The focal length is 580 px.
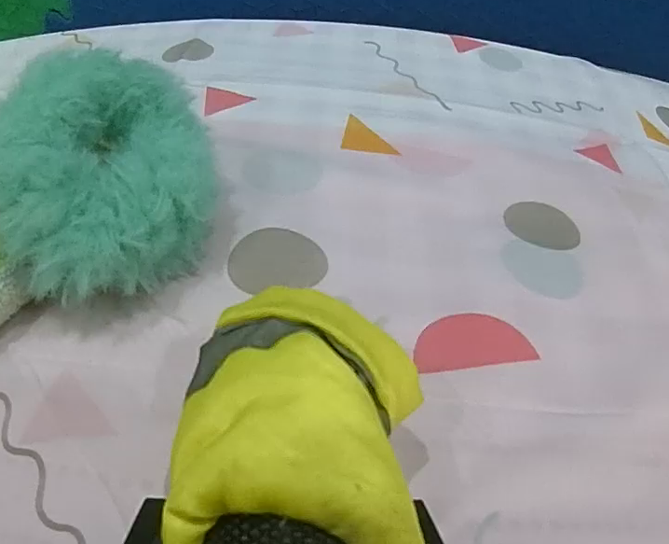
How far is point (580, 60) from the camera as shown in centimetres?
37.3

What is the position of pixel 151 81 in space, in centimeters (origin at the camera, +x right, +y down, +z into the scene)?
(-5.8, -6.4, 17.5)

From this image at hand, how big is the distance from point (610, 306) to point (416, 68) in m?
0.196

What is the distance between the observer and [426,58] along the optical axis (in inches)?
13.22

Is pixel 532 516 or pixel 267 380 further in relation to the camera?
pixel 532 516

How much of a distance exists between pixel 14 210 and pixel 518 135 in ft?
0.756

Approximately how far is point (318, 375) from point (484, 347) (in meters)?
0.080

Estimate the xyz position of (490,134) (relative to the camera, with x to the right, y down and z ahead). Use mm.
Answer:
(77, -69, 271)

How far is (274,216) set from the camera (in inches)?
8.06

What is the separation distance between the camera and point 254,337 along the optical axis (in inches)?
4.38

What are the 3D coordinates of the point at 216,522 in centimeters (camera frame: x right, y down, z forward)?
(-2.0, 4.4, 9.2)

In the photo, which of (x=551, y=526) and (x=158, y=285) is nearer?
(x=551, y=526)

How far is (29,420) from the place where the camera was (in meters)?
0.134

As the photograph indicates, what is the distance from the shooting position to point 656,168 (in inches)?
10.78

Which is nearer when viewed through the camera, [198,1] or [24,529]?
[24,529]

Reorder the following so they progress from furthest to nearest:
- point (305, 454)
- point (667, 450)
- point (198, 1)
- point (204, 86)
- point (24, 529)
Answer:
point (198, 1) > point (204, 86) > point (667, 450) > point (24, 529) > point (305, 454)

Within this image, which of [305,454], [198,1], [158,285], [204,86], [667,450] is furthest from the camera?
[198,1]

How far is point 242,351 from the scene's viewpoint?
10.9cm

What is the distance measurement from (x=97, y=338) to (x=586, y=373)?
0.147m

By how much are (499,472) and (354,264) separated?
0.273 ft

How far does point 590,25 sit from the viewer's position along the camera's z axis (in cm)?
36.6

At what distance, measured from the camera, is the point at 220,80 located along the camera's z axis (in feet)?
0.964
